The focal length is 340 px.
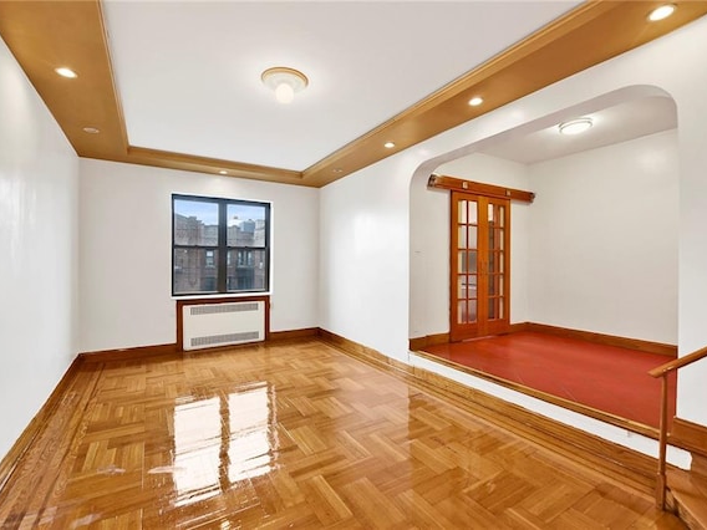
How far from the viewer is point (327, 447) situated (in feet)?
8.16

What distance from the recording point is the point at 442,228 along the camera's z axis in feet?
15.4

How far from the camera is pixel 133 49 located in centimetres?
232

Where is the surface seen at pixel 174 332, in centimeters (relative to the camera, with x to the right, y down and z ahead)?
(-260, 99, 500)

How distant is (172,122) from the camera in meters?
3.57

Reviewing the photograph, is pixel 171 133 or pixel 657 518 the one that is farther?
pixel 171 133

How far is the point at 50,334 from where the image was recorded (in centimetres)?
310

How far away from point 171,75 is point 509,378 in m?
3.87

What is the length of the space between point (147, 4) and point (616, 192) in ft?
17.8

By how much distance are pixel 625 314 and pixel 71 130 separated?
268 inches

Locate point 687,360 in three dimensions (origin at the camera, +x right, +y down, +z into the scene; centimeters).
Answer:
(168, 48, 172)

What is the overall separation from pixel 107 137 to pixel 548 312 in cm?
633

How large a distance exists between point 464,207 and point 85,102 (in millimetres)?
4394

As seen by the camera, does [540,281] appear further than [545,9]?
Yes

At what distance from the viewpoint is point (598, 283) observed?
4.79 metres

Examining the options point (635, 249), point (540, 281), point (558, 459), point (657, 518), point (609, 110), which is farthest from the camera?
point (540, 281)

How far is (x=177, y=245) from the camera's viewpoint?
5.18 m

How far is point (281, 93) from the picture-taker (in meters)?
2.75

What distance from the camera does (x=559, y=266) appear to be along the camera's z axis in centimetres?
525

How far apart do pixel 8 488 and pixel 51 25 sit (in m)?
2.69

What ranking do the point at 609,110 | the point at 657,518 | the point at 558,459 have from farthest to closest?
1. the point at 609,110
2. the point at 558,459
3. the point at 657,518

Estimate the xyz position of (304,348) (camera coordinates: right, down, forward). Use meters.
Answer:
(-0.75, 1.29, 5.26)

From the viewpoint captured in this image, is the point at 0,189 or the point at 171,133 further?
the point at 171,133
